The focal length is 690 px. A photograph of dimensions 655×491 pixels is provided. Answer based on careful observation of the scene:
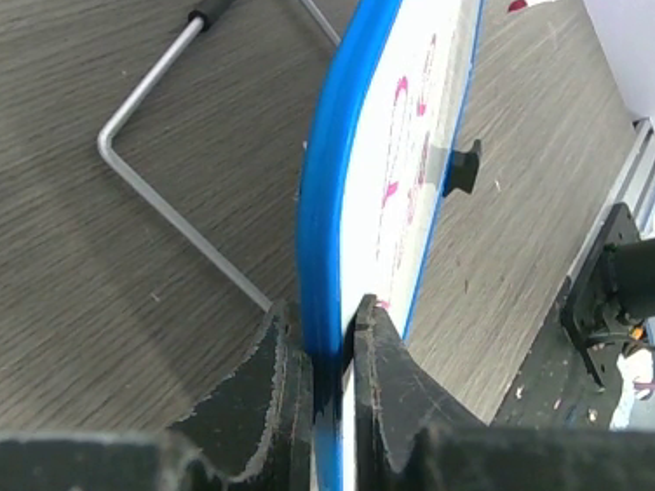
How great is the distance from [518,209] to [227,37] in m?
0.26

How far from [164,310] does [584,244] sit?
40.6 cm

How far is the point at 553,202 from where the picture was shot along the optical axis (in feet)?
1.72

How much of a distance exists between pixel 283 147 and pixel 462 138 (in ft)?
0.55

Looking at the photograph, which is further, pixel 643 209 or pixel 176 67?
pixel 643 209

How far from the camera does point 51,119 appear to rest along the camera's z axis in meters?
0.23

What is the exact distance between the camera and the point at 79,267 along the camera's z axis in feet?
0.74

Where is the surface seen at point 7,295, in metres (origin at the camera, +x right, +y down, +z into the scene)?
(-0.096, 0.015, 0.207)

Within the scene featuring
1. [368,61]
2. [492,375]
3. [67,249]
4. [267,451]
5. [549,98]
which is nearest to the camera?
[267,451]

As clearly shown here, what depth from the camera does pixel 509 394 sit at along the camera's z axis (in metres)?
0.41

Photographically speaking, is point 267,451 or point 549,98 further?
point 549,98

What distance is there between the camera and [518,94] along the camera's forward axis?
520 mm

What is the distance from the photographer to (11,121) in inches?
8.65

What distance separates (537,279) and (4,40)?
36.7 cm

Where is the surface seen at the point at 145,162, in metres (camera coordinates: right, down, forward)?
(-0.067, -0.031, 0.254)

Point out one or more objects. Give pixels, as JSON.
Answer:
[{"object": "board", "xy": [387, 162]}, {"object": "bent wire stand", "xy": [150, 82]}]

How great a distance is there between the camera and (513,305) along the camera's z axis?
17.30 inches

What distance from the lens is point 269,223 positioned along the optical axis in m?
0.29
